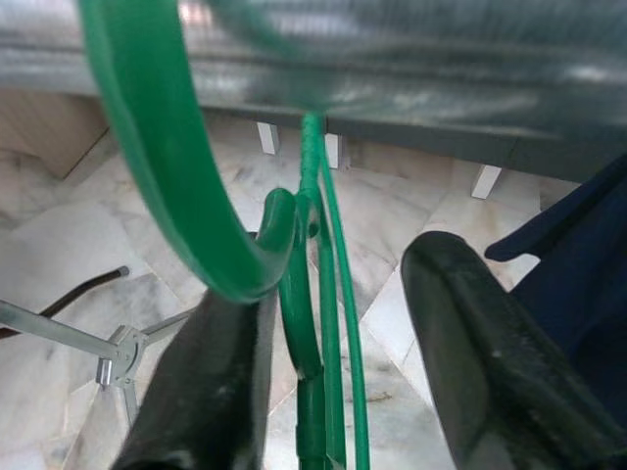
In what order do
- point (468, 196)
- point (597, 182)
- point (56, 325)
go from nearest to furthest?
point (597, 182) → point (56, 325) → point (468, 196)

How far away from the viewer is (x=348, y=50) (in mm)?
68

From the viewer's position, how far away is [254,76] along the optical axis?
76mm

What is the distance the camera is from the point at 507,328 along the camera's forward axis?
0.211ft

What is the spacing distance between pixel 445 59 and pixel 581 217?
0.965 feet

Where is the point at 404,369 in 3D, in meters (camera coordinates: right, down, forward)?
(0.187, 0.270, 0.816)

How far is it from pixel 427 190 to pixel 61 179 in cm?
104.1

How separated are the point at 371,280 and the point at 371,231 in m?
0.13

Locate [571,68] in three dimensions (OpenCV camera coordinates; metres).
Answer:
(0.043, -0.028, 0.065)

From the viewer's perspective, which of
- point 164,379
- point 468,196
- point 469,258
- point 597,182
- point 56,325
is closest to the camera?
point 164,379

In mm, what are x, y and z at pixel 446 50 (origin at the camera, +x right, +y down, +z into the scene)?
(22, -31, 65)

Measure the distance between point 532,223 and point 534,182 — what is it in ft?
2.63

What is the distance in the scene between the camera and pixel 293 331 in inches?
3.88

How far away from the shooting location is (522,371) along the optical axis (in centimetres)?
5.8

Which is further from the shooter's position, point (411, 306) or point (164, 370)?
point (411, 306)

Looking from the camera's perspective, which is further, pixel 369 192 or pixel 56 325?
pixel 369 192

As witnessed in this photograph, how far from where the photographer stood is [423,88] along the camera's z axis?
0.07m

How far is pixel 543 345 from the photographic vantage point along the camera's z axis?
62 mm

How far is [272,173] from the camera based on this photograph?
1.10m

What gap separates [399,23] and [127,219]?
110.9cm

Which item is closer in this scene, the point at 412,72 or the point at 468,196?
the point at 412,72

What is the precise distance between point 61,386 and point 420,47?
102.2 cm

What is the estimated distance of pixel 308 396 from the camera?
0.11 metres
